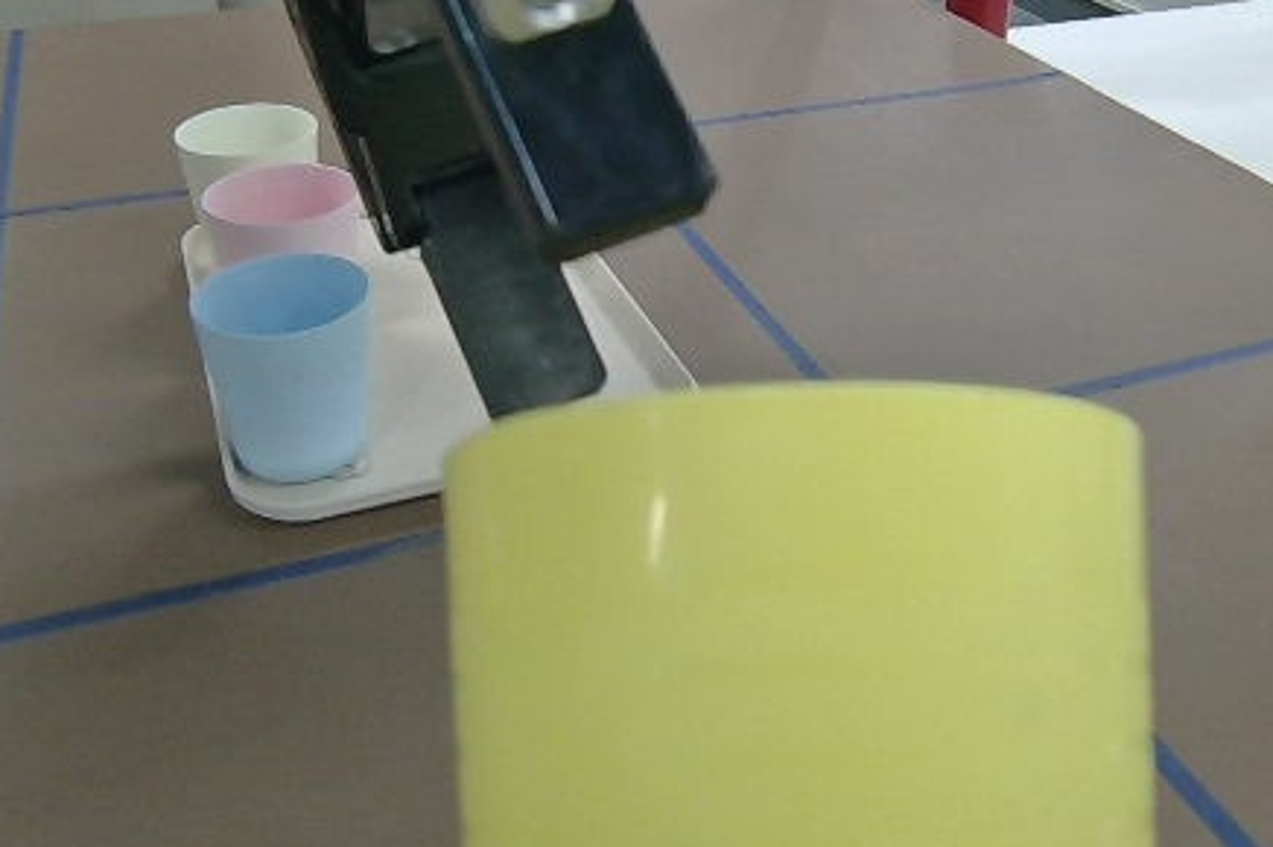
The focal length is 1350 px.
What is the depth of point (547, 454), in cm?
13.1
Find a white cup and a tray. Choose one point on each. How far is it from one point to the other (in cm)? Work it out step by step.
White cup: at (220, 144), depth ~ 75.7 cm
Tray: at (427, 407), depth ~ 65.8 cm
Difference in the image plane ~ 19.2 cm
Depth difference = 75.7 - 65.8 = 9.9 cm
Straight-line distance = sqrt(difference in the image plane**2 + depth difference**2) = sqrt(19.2**2 + 9.9**2) = 21.6 cm
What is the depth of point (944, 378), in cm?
69.2
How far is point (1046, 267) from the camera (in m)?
0.803
